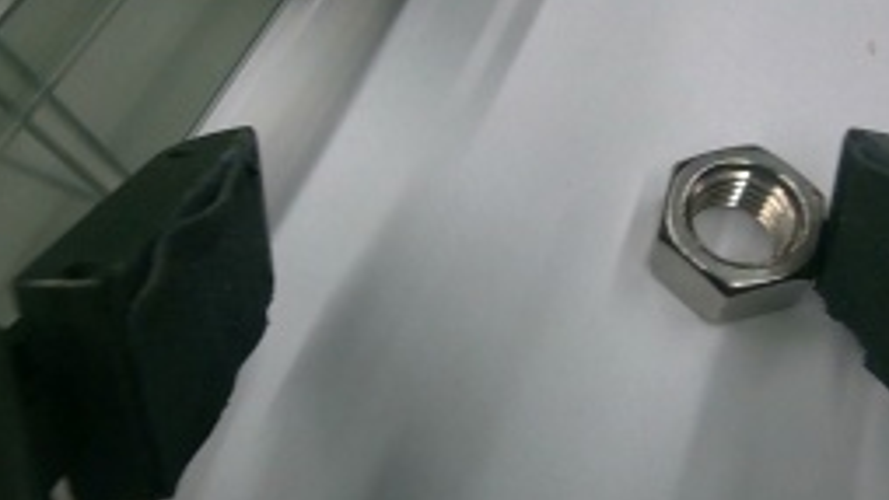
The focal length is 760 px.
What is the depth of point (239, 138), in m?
0.09
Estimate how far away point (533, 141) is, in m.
0.12
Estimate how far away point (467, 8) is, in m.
0.14
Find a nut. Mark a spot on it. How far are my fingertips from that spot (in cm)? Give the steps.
Where the fingertips would meet: pixel (530, 173), depth ≈ 10.8 cm
Nut: pixel (740, 180), depth ≈ 10.5 cm
Ahead = object depth - fingertip depth = 10.5 - 10.8 = -0.3 cm
Right of the fingertips ≈ 2.9 cm
Down from the fingertips ≈ 0.1 cm
Straight-line distance = √(ahead² + right² + down²) = √((-0.3)² + 2.9² + 0.1²) = 2.9 cm
